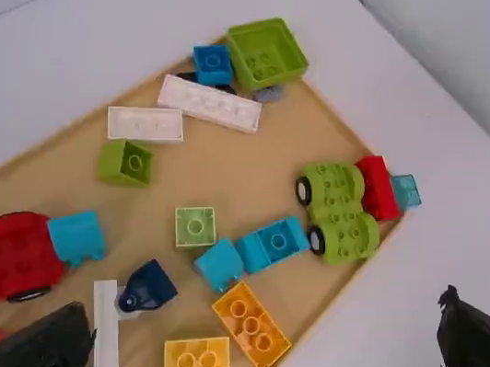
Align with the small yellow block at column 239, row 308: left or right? left
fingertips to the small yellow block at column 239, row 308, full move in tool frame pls 2.1 cm left / 13.9 cm down / 14.6 cm forward
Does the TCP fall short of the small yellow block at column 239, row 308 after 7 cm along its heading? yes
